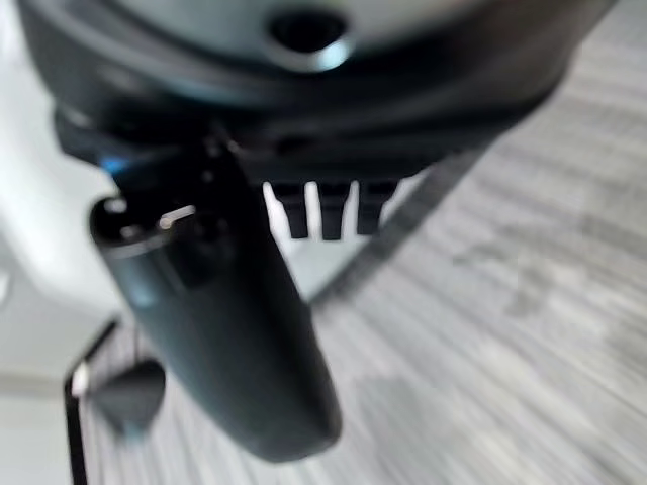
Not the pixel distance, the real one: how far is point column 345, row 442 from point column 305, row 400? A rough figure will do. -> 638 millimeters
Is point column 536, row 346 less than 200 millimeters out from the lens? -> No
Under 100 millimeters from the camera, point column 359, row 126? -> Yes
How far does the camera sit from point column 305, row 400? A rough figure will do. -> 66 millimeters
what is distance of point column 345, row 442 to the camera
A rough figure will do. -> 602 millimeters
Distance, point column 622, row 174 to point column 609, row 294? A rough figure will do. -> 210 millimeters
Give me the depth of point column 609, row 294. A rough figure will do. -> 470 millimeters
In this picture, how far from the camera is point column 622, row 174? A rough figure will do. -> 509 millimeters
